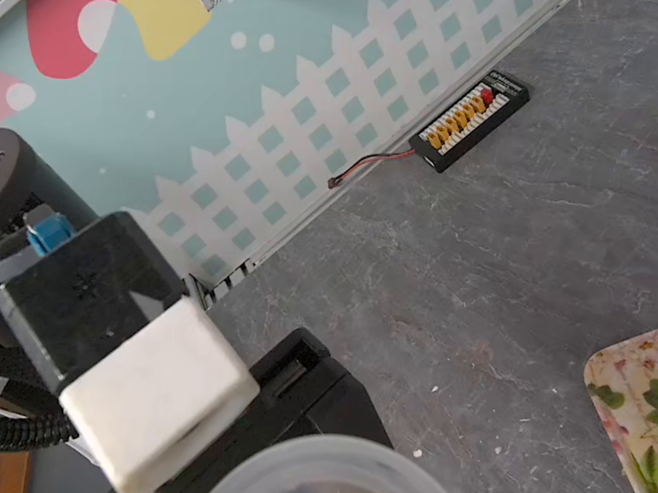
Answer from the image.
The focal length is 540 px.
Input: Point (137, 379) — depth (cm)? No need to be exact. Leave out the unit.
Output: 10
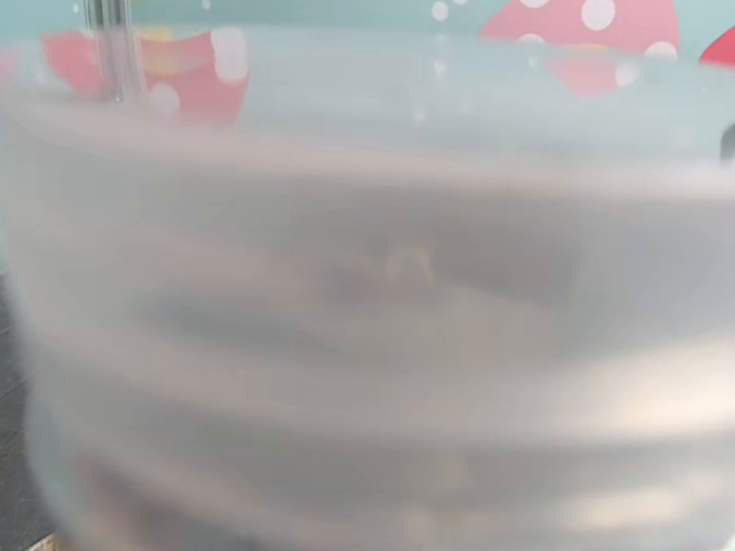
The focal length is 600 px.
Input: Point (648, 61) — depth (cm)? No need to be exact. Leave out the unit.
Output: 59
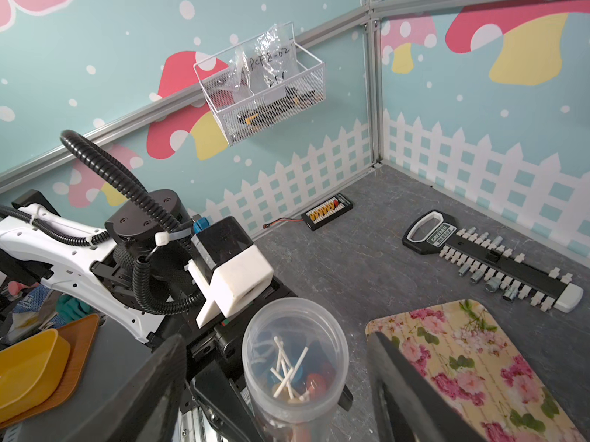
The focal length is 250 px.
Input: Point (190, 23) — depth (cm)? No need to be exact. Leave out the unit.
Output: 51
